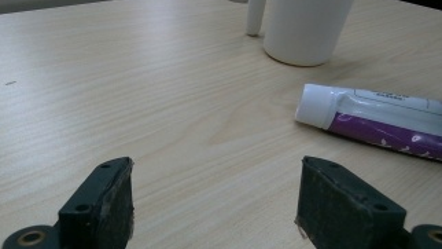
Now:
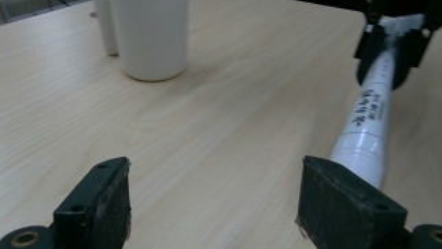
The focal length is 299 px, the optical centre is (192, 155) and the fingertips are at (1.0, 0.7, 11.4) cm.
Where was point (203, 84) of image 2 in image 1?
[349, 78]
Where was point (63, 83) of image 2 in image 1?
[199, 52]
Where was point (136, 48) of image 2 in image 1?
[286, 32]
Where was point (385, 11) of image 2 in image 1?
out of view
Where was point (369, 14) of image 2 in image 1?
out of view
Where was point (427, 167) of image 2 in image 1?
out of view
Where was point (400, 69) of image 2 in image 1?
out of view
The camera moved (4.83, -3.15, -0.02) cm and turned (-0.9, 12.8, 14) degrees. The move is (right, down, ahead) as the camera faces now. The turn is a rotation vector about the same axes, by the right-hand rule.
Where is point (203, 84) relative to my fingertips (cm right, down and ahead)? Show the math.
Same point in image 1: (349, 78)
Lens distortion: small
Without the rotation = (349, 78) rotated by (0.9, -12.8, -14) degrees = (251, 54)
Disparity in x = 251 - 203 = 48 px
Pixels from centre = 251 - 192 = 59 px
Depth = (focal length * move right - pixels from centre * move ahead) / disparity = (299 * 4.83 - 59 * (-0.02)) / 48 = (1444.17 - (-1.18)) / 48 = 1445.35 / 48 = 30.1 cm
Right of the camera = (x - centre x) * depth / focal length = (203 - 192) * 30.1 / 299 = 1.1 cm
Down from the camera = (y - centre y) * depth / focal length = (84 - 155) * 30.1 / 299 = -7.1 cm
Offset = (right, down, depth) - fingertips = (1.1, -7.1, 30.1) - (1.0, 0.7, 11.4) = (0.1, -7.8, 18.7) cm
Would the fingertips close on that exact spot? no
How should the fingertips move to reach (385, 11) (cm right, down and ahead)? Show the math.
Same point in image 1: out of view, so can't triangulate
Depth by eye: about 20.1 cm
Right of the camera: about 13.1 cm
Down from the camera: about -9.8 cm
Offset = (right, down, depth) - fingertips = (13.1, -9.8, 20.1) - (1.0, 0.7, 11.4) = (12.1, -10.5, 8.7) cm
Would the fingertips close on that exact spot? no
